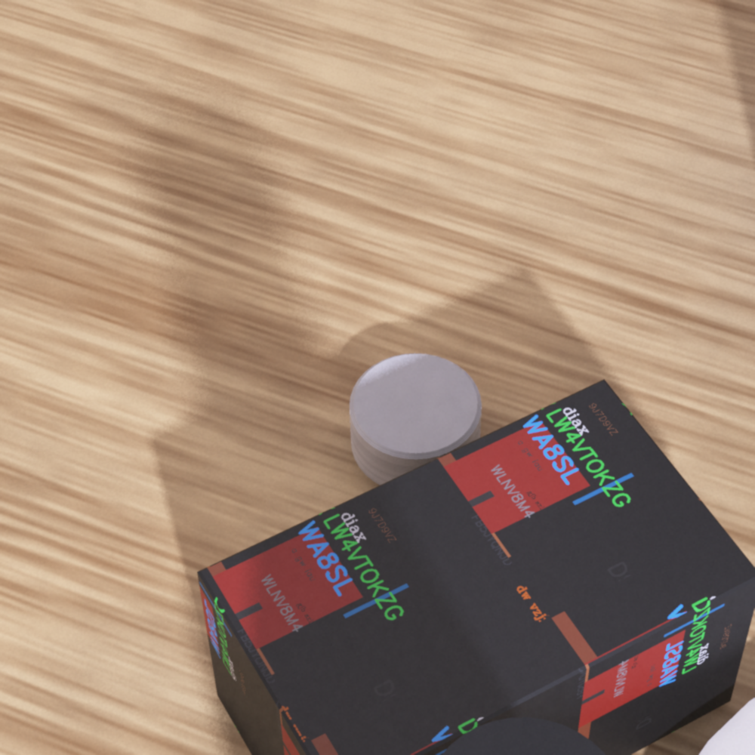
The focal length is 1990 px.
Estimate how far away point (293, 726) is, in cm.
48.0
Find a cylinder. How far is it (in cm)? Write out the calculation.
Position in the image: (411, 414)
Edge pixels: (351, 437), (472, 379)
Apparent span = √((472 - 351)² + (437 - 379)²) = 134 px
Actual span ≈ 4.1 cm
Distance from the camera = focal length × actual span / apparent span = 1990 × 4.1 / 134 = 60.9 cm
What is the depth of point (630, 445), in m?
0.529
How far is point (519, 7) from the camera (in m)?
0.731
